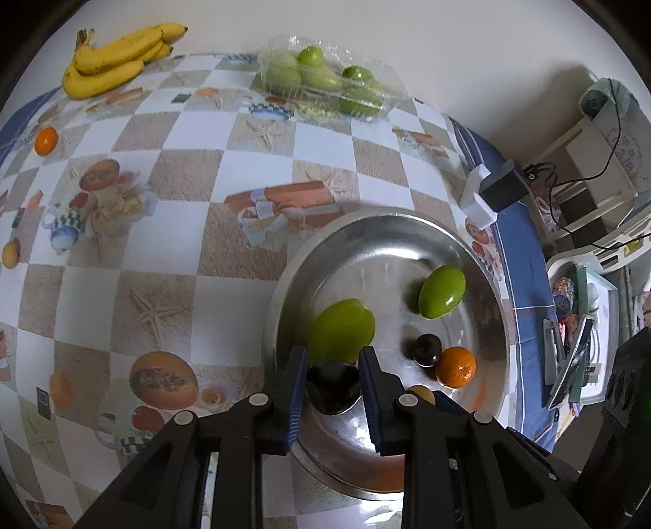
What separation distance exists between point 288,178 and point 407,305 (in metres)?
0.15

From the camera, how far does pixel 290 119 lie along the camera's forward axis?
22.9cm

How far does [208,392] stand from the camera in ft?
0.46

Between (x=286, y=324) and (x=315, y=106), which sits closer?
(x=286, y=324)

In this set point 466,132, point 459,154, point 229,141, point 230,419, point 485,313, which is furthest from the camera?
point 466,132

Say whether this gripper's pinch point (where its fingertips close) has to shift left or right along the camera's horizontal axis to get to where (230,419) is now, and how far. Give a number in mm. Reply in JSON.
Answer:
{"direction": "left", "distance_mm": 31}

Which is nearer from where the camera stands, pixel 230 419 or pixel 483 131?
pixel 230 419

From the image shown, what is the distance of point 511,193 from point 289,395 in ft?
1.04

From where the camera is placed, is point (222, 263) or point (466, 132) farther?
point (466, 132)

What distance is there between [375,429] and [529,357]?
13.35 inches

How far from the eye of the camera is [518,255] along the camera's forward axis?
315 mm

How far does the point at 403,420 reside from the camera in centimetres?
7.1

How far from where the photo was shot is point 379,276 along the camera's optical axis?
207 millimetres

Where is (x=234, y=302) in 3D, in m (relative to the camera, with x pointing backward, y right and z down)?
(-0.164, -0.066, 0.011)

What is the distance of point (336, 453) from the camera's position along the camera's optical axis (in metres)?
0.15

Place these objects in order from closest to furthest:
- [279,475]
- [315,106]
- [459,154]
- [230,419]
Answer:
[230,419], [279,475], [315,106], [459,154]

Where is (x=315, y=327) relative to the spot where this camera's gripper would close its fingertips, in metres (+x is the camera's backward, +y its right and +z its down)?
(-0.025, -0.009, -0.009)

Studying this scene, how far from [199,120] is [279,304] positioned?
0.712ft

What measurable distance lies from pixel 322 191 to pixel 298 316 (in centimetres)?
11.6

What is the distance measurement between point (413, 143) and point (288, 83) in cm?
18.3

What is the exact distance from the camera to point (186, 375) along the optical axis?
0.14 meters

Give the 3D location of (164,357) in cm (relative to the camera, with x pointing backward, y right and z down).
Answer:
(-13.6, -11.1, 4.8)

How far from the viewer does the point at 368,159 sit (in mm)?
248

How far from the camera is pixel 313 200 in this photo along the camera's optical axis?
207 millimetres

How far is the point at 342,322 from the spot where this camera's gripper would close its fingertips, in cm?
2.7

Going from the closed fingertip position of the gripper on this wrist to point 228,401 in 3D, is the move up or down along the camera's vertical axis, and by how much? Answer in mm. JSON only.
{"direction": "down", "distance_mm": 41}

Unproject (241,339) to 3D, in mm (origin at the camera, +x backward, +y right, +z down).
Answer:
(-159, -60, 36)
